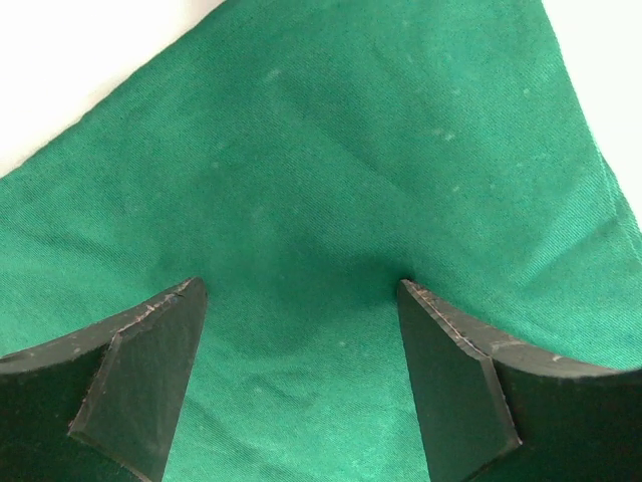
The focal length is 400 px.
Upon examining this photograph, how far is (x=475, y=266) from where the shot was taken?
0.148 meters

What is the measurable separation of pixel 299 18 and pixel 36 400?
0.132m

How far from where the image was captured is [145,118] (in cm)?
14.7

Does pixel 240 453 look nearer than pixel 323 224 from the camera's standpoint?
No

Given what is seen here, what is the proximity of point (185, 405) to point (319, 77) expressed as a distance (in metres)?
0.146

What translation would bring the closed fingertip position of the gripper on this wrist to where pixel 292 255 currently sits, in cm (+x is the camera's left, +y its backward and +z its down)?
(0.3, -0.4, -1.3)

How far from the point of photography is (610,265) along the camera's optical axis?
144 millimetres

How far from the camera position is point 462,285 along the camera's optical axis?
0.150m

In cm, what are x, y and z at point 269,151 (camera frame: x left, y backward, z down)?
(1.6, -14.5, -3.5)

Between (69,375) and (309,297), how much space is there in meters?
0.097

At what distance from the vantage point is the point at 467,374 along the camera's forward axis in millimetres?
81

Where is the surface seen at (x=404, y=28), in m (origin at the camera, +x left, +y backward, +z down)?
(-0.031, -0.132, -0.073)

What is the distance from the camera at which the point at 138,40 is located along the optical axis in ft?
0.466

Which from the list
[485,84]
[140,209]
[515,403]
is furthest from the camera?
[140,209]

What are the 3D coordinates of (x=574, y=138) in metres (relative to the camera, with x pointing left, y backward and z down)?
(-0.090, -0.135, -0.037)

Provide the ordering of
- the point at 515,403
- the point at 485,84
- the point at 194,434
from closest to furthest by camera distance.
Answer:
the point at 515,403
the point at 485,84
the point at 194,434

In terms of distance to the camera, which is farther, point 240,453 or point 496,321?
point 240,453

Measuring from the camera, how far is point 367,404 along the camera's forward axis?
0.165 meters

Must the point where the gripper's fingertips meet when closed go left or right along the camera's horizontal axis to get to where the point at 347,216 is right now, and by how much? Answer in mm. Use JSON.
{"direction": "right", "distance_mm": 18}

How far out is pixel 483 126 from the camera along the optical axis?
0.137 metres

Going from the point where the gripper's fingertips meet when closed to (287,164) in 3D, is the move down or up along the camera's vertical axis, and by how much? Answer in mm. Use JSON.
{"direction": "up", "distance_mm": 46}

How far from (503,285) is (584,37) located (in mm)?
88

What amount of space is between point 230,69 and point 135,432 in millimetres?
118

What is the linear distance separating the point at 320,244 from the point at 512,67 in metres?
0.090

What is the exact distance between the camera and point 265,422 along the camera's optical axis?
171 millimetres

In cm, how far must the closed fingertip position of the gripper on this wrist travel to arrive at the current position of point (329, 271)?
1.4

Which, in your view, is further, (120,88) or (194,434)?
(194,434)
